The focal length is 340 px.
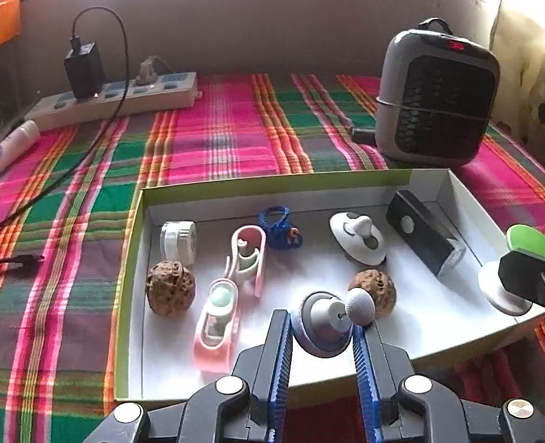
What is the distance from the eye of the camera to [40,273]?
21.0 centimetres

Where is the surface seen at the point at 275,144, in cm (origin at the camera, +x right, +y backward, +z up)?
(0.2, -33.8, 7.7)

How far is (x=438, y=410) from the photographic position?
6.2 cm

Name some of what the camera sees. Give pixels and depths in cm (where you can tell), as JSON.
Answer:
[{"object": "blue ring toy", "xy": [279, 230]}, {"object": "shallow green-rimmed white box", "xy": [267, 186], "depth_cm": 23.7}, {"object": "black bar", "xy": [423, 239], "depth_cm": 21.7}, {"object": "white cap", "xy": [179, 239], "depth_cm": 20.1}, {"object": "power strip", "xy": [113, 95], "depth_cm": 39.2}, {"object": "white disc", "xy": [357, 237], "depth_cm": 20.9}]

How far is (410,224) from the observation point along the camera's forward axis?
0.225m

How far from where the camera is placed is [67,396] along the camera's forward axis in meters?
0.147

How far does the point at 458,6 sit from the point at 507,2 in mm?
111

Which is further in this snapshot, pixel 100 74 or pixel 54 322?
pixel 100 74

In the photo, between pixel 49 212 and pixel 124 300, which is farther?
pixel 49 212

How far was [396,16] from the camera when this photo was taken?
51.6cm

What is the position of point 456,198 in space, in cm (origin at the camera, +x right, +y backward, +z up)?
(14.7, -24.5, 2.0)

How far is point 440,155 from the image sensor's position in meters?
0.301

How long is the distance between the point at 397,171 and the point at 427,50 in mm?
116

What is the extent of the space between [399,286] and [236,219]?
125 mm

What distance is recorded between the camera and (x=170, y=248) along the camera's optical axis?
20.1 cm

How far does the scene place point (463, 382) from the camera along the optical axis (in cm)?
15.5

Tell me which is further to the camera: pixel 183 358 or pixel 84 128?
pixel 84 128

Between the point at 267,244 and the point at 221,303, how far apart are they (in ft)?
0.215
